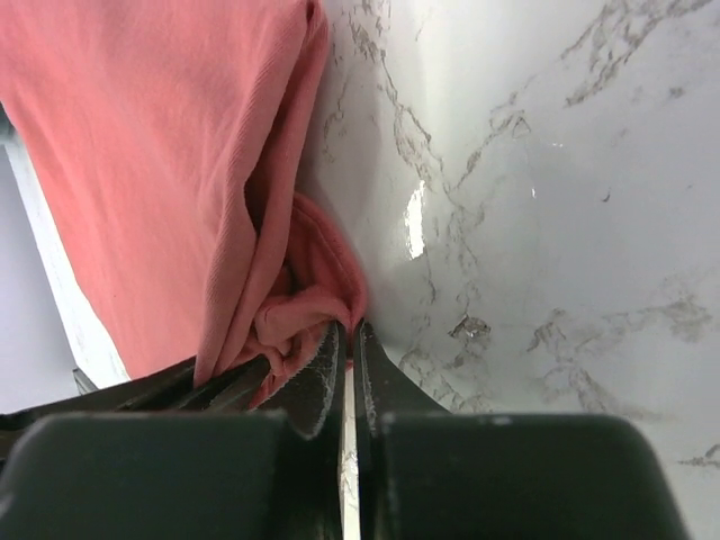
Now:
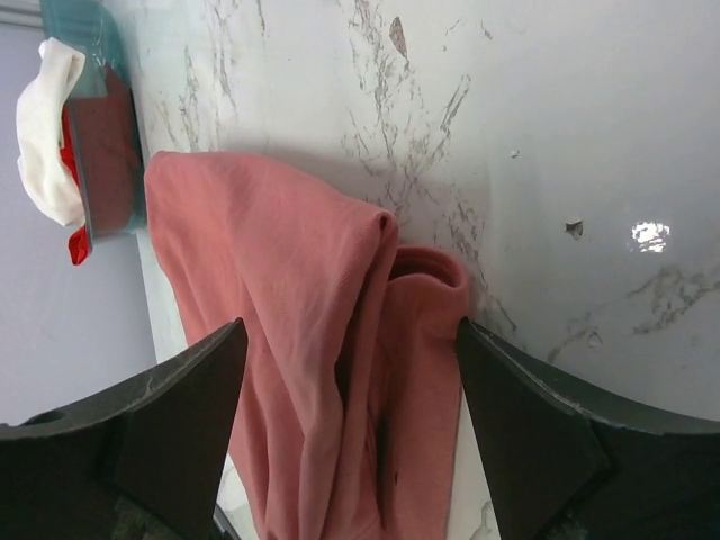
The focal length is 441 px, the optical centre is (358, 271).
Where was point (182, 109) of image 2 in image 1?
out of view
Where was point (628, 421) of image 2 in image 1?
on the gripper
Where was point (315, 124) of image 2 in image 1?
out of view
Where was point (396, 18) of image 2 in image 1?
out of view
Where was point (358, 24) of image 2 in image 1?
out of view
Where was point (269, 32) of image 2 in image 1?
out of view
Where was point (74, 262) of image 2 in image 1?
out of view
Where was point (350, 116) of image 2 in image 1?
out of view
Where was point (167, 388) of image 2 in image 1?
on the gripper
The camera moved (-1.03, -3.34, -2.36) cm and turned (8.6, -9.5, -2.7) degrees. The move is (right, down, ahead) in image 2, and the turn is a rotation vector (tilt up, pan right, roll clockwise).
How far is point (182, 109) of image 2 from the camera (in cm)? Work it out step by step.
Match in image 1: out of view, so can't triangulate
Depth ≈ 40.1 cm
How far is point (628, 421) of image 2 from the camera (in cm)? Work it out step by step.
Match in image 1: it moves with the camera, so can't triangulate
Depth ≈ 6.8 cm
